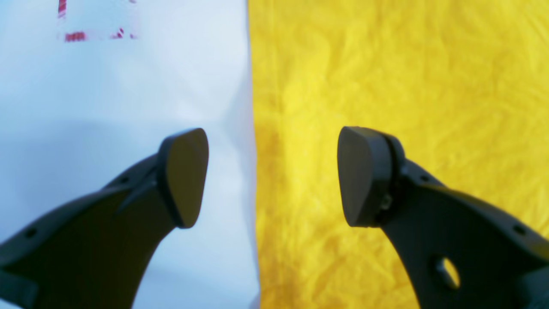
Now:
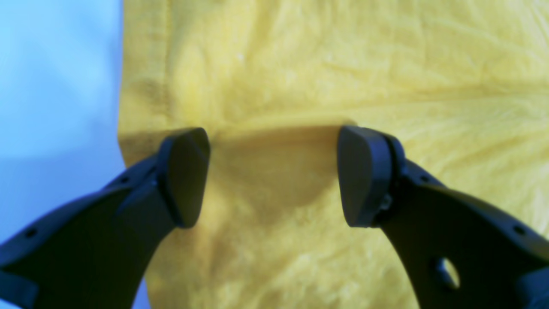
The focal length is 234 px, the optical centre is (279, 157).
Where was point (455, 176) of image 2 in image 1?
[442, 173]
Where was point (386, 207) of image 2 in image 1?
on the gripper
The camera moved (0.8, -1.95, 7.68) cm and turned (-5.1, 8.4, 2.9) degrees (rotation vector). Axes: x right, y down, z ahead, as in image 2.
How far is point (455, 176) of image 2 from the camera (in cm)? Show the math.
In image 1: (442, 173)
Lens distortion: small
With the camera's turn undone = (442, 173) rotated by (5.1, -8.4, -2.9) degrees = (395, 145)
Parallax in x = 395 - 455 = -60 px
Pixels from centre = 395 - 279 = 116 px
Depth = (focal length * move right - pixels from centre * move ahead) / parallax = (234 * 0.8 - 116 * 7.68) / (-60) = (187.2 - 890.88) / (-60) = -703.68 / (-60) = 11.7 cm
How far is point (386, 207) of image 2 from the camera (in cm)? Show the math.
In image 1: it moves with the camera, so can't triangulate
Estimated depth: about 8.1 cm
